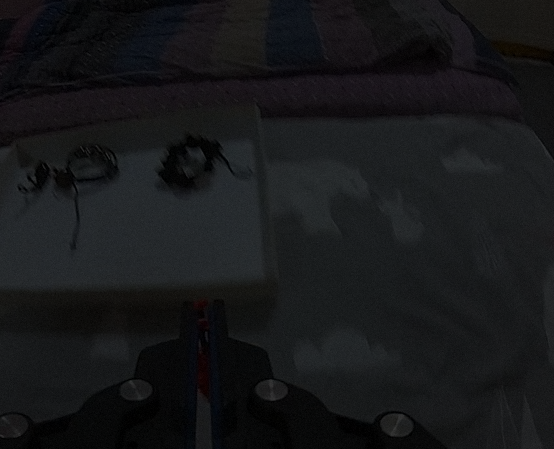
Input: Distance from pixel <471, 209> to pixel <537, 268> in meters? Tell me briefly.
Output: Just about 0.095 meters.
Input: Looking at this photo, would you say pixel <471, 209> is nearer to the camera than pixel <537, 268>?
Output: no
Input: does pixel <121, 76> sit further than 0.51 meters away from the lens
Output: yes
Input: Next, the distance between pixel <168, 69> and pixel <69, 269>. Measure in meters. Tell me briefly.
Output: Best guess: 0.901 meters.
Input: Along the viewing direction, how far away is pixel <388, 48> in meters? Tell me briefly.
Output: Looks like 1.033 meters.
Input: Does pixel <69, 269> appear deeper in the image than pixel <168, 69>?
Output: no
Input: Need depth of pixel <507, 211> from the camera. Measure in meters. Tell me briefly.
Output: About 0.380 meters from the camera.
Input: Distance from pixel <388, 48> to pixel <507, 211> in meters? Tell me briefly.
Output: Straight line: 0.811 meters.
